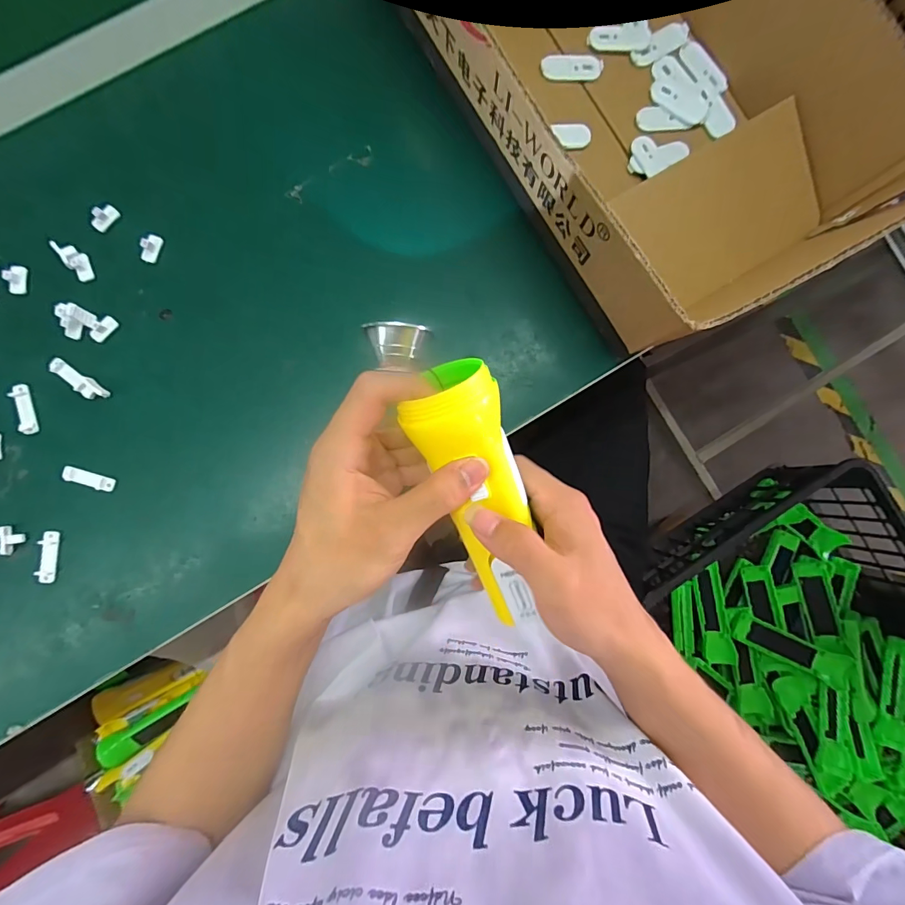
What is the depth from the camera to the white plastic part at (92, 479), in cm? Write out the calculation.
Edge pixels: (62, 472), (115, 487)
Real span across the line of sight ≈ 4.1 cm
Span in pixels = √((115 - 62)² + (487 - 472)²) = 55 px
Focal length ≈ 430 px
Depth = focal length × real span / span in pixels = 430 × 4.1 / 55 = 32.1 cm
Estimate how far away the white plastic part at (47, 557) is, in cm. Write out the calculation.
Edge pixels: (50, 530), (44, 584)
Real span across the line of sight ≈ 3.9 cm
Span in pixels = √((50 - 44)² + (584 - 530)²) = 54 px
Depth = focal length × real span / span in pixels = 430 × 3.9 / 54 = 31.1 cm
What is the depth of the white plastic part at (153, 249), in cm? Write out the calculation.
Edge pixels: (151, 234), (151, 264)
Real span across the line of sight ≈ 2.2 cm
Span in pixels = 264 - 234 = 30 px
Depth = focal length × real span / span in pixels = 430 × 2.2 / 30 = 31.5 cm
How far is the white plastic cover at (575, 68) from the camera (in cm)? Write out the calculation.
Edge pixels: (540, 67), (603, 69)
Real span across the line of sight ≈ 5.0 cm
Span in pixels = √((603 - 540)² + (69 - 67)²) = 63 px
Depth = focal length × real span / span in pixels = 430 × 5.0 / 63 = 34.1 cm
